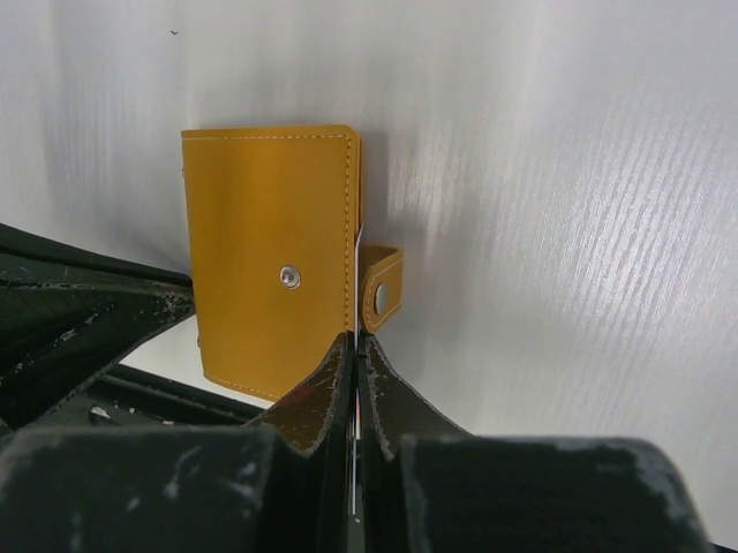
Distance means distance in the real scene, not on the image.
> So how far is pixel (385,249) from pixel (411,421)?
9.5 cm
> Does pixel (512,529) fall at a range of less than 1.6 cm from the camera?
no
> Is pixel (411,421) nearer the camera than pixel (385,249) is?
yes
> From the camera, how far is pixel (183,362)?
21.8 cm
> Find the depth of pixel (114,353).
17.9 cm
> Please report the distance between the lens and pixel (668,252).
14.5 cm
